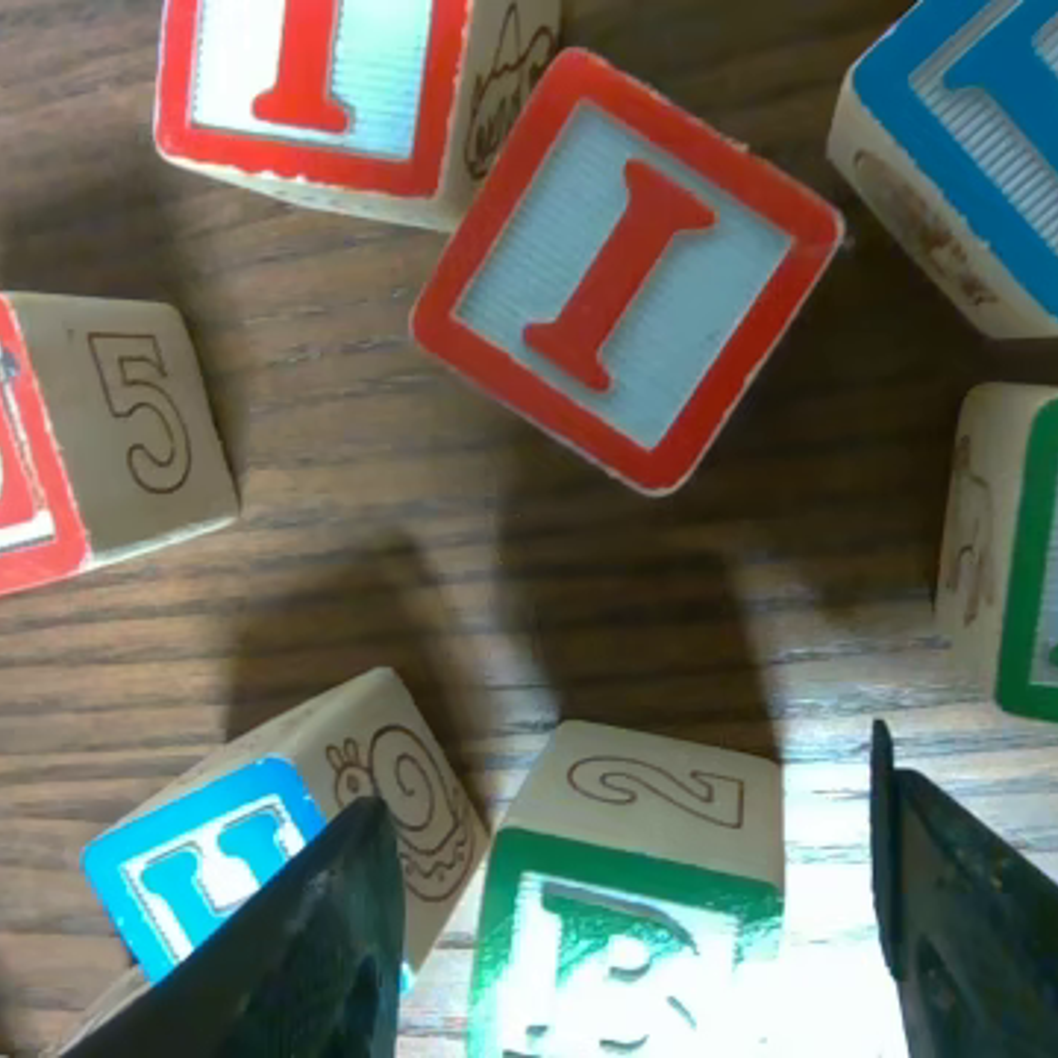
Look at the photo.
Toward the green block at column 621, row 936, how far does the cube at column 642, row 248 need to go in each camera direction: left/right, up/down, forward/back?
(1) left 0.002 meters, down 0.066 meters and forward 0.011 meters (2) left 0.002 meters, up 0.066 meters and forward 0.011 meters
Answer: 1
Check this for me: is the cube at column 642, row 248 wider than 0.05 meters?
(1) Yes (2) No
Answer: 2
